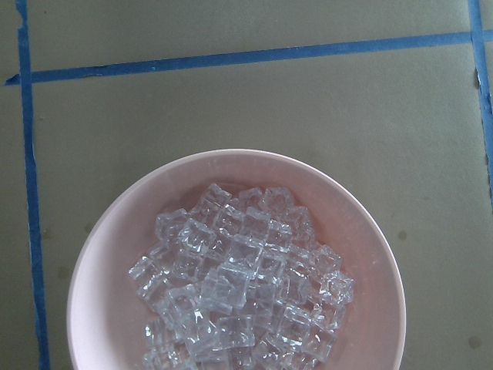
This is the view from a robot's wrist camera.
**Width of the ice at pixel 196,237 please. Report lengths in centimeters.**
Width-wise, the ice at pixel 196,237 comes in at 2.5 cm.

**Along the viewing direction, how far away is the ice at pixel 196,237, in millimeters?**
The camera is separated from the ice at pixel 196,237 by 271 mm.

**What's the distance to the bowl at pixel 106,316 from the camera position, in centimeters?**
The bowl at pixel 106,316 is at a depth of 25.0 cm.

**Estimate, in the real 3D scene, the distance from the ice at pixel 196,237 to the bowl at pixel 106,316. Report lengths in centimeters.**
Between the ice at pixel 196,237 and the bowl at pixel 106,316, the distance is 8.2 cm.

